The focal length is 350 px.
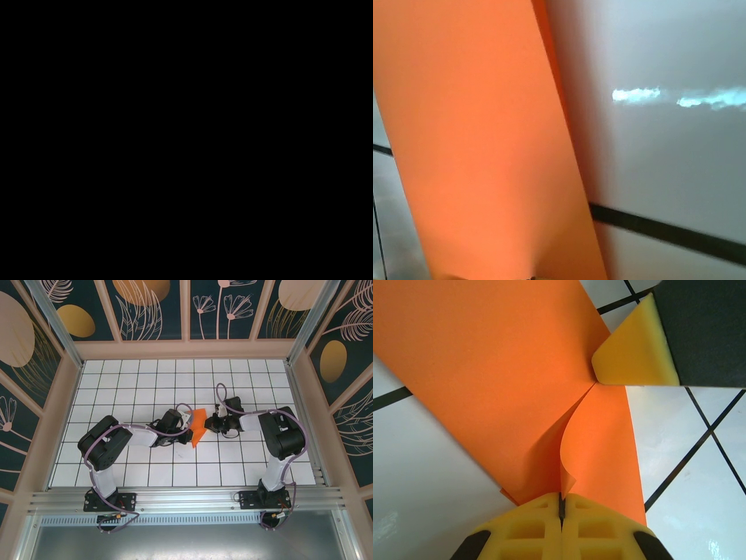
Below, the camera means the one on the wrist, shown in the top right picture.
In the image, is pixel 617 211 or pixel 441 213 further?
pixel 441 213

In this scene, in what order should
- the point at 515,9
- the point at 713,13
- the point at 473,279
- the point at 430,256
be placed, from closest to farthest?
the point at 713,13 < the point at 515,9 < the point at 473,279 < the point at 430,256

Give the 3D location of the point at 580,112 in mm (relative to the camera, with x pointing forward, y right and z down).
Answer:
(75, 4, -6)

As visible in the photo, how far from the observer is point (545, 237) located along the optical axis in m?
0.087

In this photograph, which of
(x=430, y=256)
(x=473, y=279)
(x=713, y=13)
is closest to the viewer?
(x=713, y=13)

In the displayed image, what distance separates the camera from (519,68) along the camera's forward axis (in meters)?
0.084

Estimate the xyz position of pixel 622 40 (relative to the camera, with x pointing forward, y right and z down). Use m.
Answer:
(0.066, 0.011, -0.018)

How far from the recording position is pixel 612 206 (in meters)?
0.073

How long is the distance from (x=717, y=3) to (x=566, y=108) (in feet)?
0.111

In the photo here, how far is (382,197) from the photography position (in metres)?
0.175

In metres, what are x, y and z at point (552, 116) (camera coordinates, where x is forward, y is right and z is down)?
(0.079, -0.002, -0.005)

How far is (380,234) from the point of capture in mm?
187

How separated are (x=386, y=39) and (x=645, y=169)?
109mm

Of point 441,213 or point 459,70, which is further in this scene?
point 441,213

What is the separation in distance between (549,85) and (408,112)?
74 mm

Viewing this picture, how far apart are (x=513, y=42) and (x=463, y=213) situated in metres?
0.060

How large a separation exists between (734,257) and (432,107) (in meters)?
0.096

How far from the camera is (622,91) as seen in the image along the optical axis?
6.8 cm

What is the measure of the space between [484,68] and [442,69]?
21mm

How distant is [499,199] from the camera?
3.87 inches

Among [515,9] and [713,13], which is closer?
[713,13]

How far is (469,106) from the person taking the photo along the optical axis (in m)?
0.100

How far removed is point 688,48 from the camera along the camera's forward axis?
58 mm
